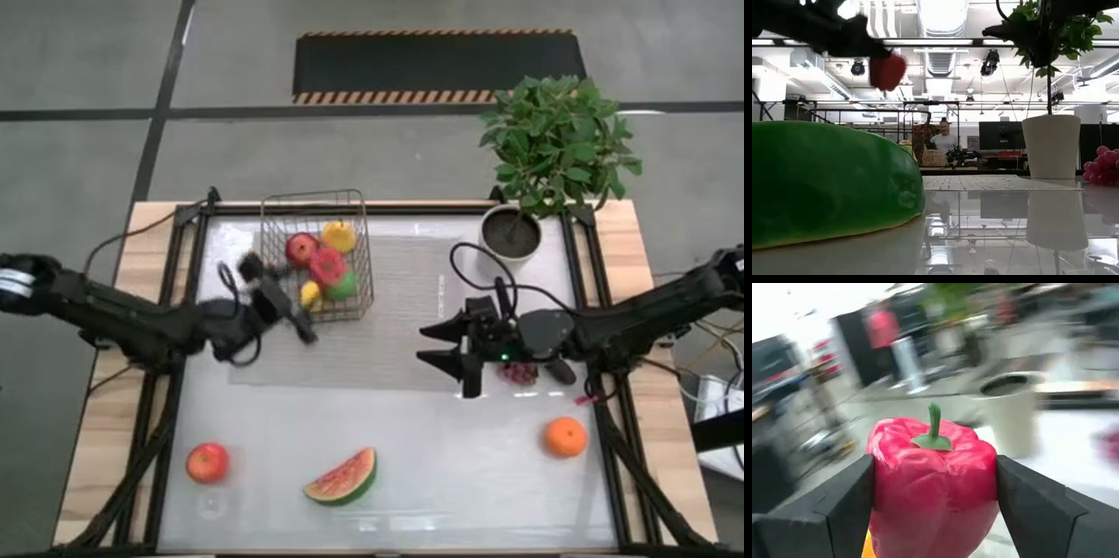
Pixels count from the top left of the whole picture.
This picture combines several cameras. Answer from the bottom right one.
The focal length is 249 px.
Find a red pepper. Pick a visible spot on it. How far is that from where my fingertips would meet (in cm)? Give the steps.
Where the fingertips would meet: at (935, 465), depth: about 11.0 cm
Red pepper: at (933, 475), depth: about 9.3 cm
Ahead = object depth - fingertip depth = 9.3 - 11.0 = -1.7 cm
Right of the fingertips: about -0.2 cm
Down from the fingertips: about 0.1 cm
Distance = sqrt(ahead^2 + right^2 + down^2) = sqrt((-1.7)^2 + (-0.2)^2 + 0.1^2) = 1.7 cm
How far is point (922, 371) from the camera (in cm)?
426.2
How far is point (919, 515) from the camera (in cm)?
9.5
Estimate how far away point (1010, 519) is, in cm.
9.0
